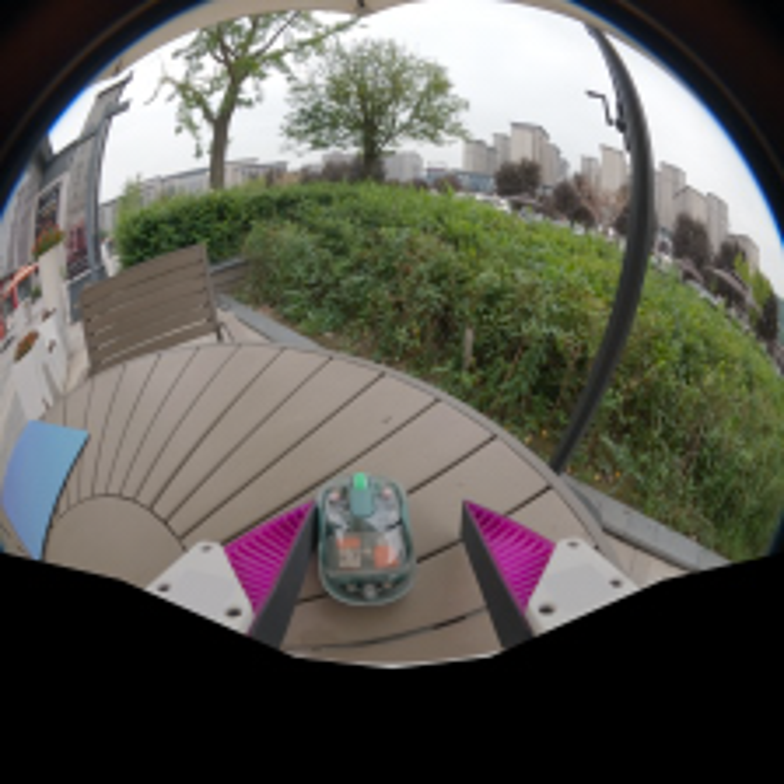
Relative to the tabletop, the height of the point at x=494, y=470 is 0 cm.
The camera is 19 cm above the tabletop.
